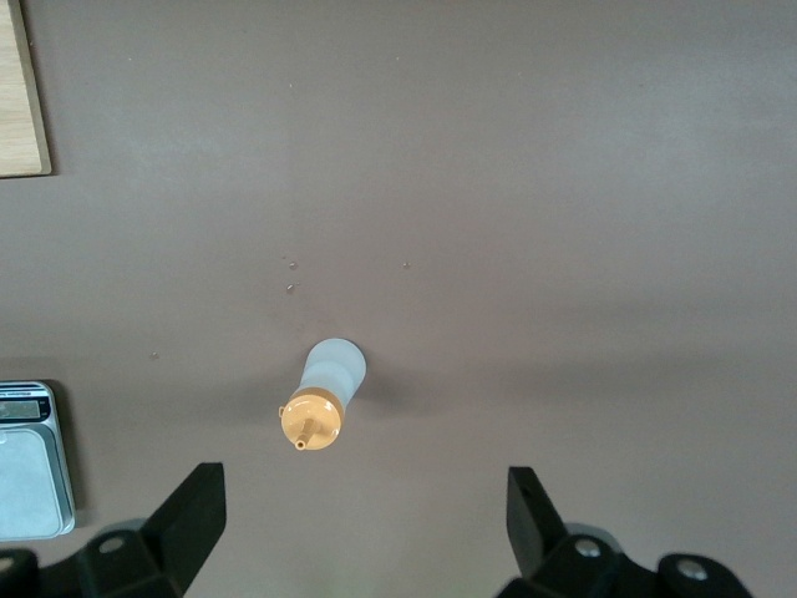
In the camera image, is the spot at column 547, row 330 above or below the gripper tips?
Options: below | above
above
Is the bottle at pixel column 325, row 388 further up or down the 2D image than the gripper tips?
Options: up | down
up
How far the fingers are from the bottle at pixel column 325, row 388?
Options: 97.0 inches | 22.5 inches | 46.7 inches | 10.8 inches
10.8 inches
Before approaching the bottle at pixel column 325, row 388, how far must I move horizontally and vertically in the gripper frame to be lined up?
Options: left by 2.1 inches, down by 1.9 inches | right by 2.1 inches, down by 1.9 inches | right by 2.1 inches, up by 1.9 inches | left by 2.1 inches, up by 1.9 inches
left by 2.1 inches, down by 1.9 inches
